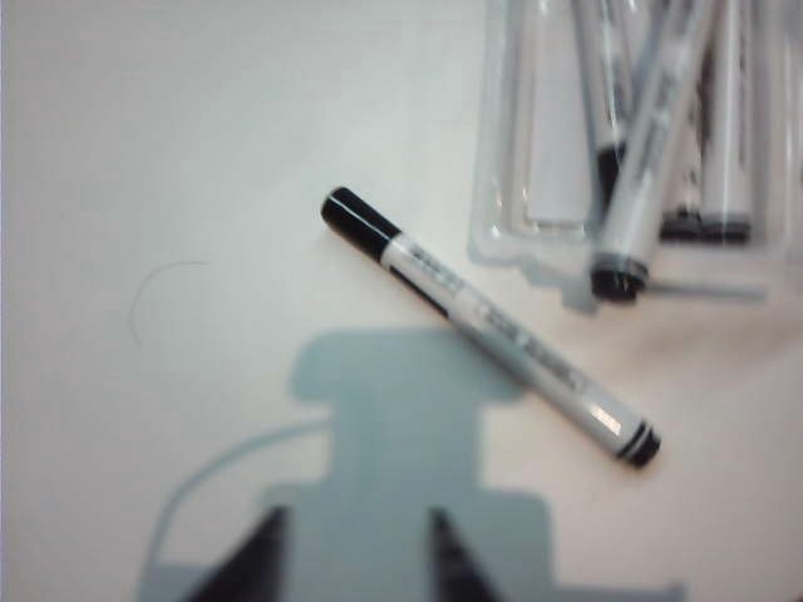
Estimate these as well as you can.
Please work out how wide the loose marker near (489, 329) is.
For the loose marker near (489, 329), the width is 0.015 m.
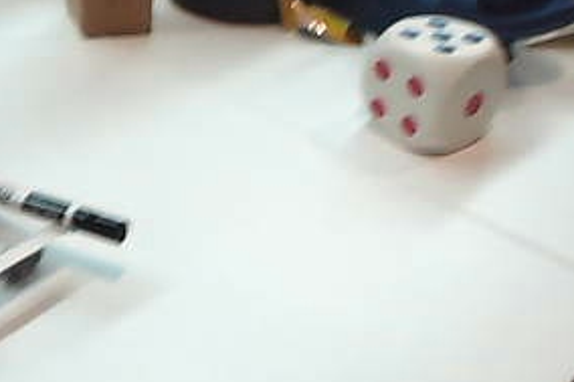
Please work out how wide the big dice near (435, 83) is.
For the big dice near (435, 83), the width is 0.111 m.
